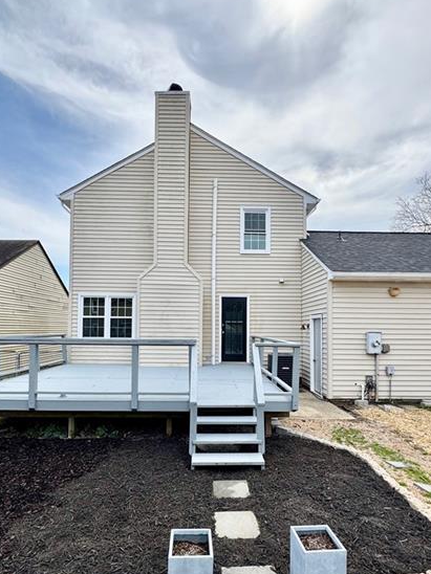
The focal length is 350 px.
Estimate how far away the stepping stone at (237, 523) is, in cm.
306.8
